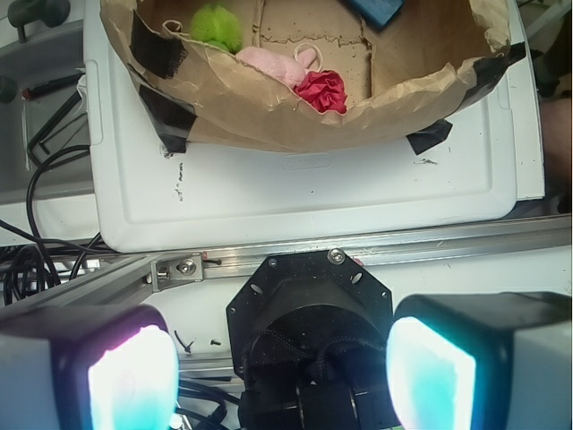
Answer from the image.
[request] Work out how far the spot at pixel (251, 257) is from the camera's viewpoint. A rough figure will do.
[reply] 28cm
[request] Checking: how far is the spot at pixel (150, 140) from my camera right now? A rough figure will do.
[reply] 28cm
[request] Judge whether the spot at pixel (198, 160) lies more than 63cm away from the camera.
[reply] Nope
[request] How much distance separates the camera from the spot at pixel (430, 245)? A rough figure will do.
[reply] 28cm
